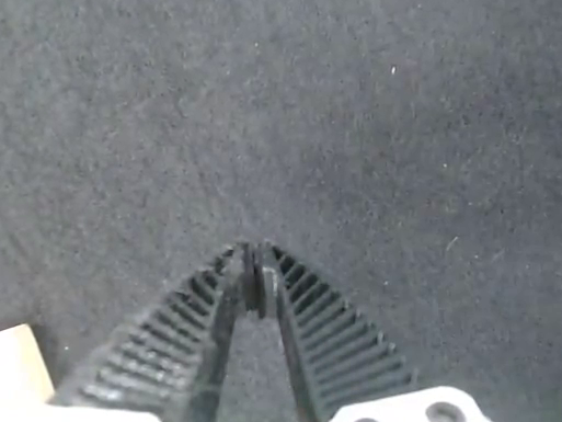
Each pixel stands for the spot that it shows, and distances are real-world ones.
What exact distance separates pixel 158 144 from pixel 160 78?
0.020 meters

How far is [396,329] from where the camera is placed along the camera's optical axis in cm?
14.8

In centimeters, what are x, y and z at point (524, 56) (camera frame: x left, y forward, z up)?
(-6.8, 13.6, 4.3)

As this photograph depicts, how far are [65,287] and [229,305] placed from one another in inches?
2.85

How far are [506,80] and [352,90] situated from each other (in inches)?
1.69

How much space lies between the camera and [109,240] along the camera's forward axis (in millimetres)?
155

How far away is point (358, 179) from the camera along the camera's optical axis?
5.68 inches

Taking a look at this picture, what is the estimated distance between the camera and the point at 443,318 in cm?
14.6

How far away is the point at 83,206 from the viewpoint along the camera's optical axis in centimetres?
15.5

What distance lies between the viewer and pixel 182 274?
0.504ft

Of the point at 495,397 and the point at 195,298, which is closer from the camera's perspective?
the point at 195,298

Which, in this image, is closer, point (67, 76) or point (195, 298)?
point (195, 298)

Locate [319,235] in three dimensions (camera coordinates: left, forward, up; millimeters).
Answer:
(-11, 147, -7)

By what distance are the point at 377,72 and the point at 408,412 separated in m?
0.094

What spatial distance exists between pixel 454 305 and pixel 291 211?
5.4 centimetres

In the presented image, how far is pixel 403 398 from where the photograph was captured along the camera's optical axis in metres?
0.082

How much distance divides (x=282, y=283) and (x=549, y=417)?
9.5 centimetres

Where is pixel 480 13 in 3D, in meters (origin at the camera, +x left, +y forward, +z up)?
(-0.056, 0.136, 0.055)

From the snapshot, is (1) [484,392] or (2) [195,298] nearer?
(2) [195,298]

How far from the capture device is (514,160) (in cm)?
13.9

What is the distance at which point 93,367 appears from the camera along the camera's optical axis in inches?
3.53
